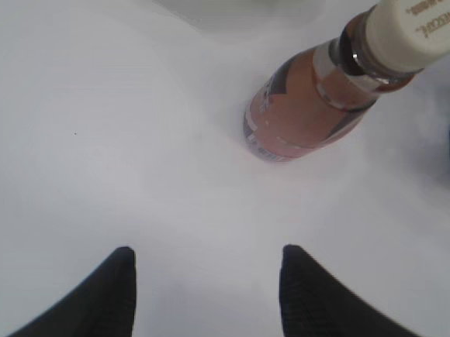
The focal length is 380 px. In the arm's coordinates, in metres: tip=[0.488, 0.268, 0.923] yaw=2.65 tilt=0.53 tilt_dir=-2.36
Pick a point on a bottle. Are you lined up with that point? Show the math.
Bottle: pixel (319, 93)
Spot straight below the gripper: (168, 247)
Error right in the image ≈ 0.064 m
Error up in the image ≈ 0.081 m
Image right, in the arm's axes = (cos(yaw), sin(yaw)) = (cos(2.65), sin(2.65)) = (-0.882, 0.472)
Image up, in the arm's axes = (-sin(yaw), cos(yaw)) = (-0.472, -0.882)
Move = error right × image right + error up × image up = 0.064 × (-0.882, 0.472) + 0.081 × (-0.472, -0.882) = (-0.095, -0.041) m
New position = tip + move = (0.488, 0.268) + (-0.095, -0.041) = (0.393, 0.227) m
Length of the move = √((-0.095)² + (-0.041)²) = 0.103 m
Lined up (within 0.02 m)? 0.103 ≥ 0.02, so no
